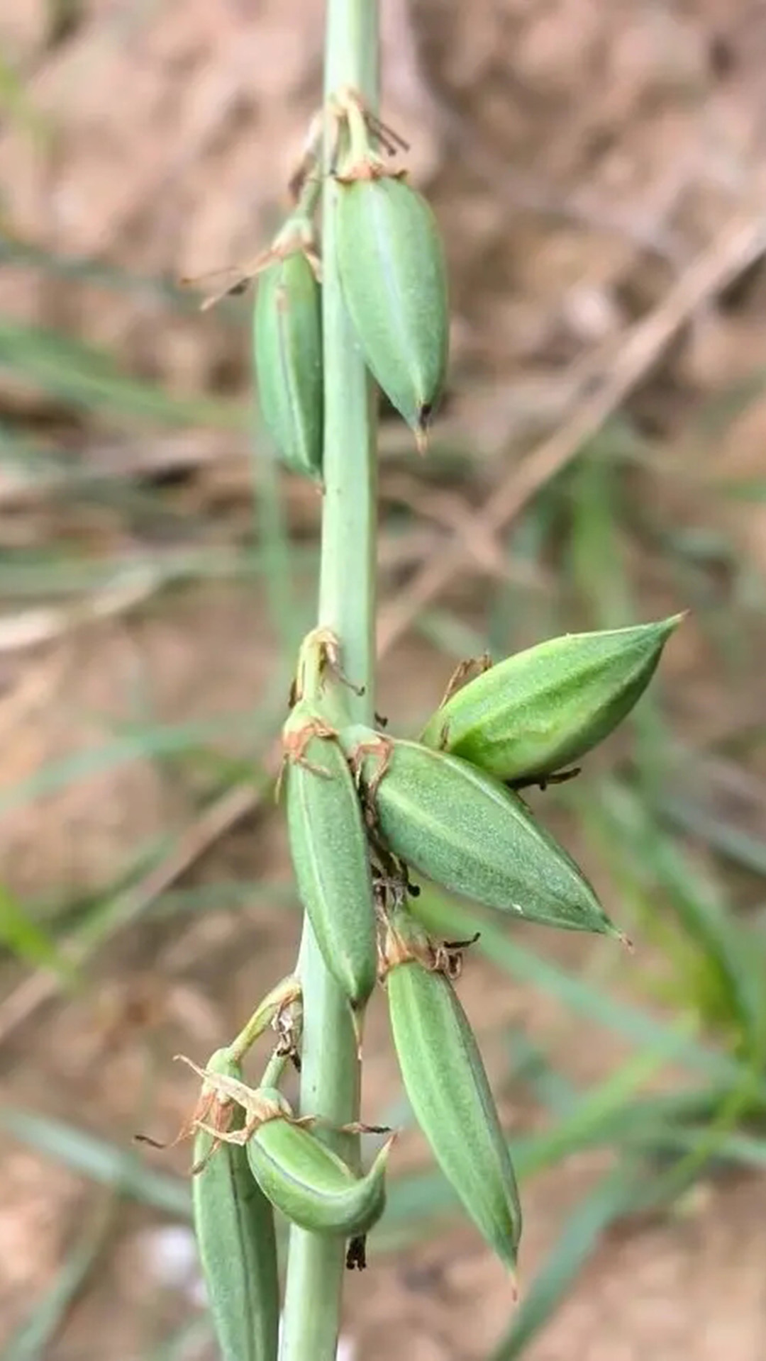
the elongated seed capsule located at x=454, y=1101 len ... 1.7 centimeters
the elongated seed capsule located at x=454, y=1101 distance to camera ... 12.0 centimeters
